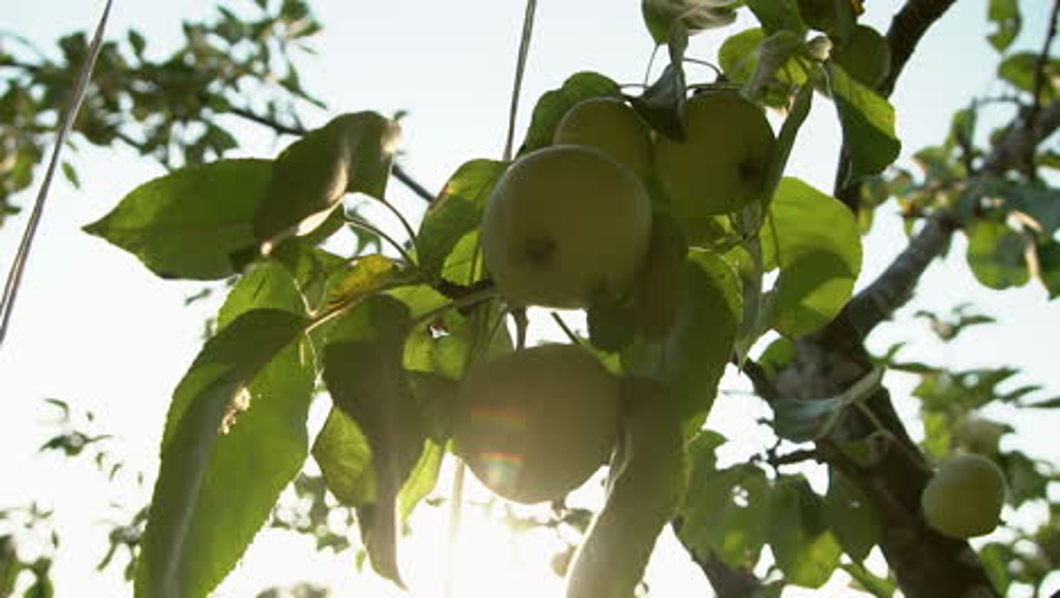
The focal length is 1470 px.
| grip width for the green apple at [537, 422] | 2.5 inches |
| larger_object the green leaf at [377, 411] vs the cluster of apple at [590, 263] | The cluster of apple |
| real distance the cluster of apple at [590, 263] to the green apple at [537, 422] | 2.5 inches |
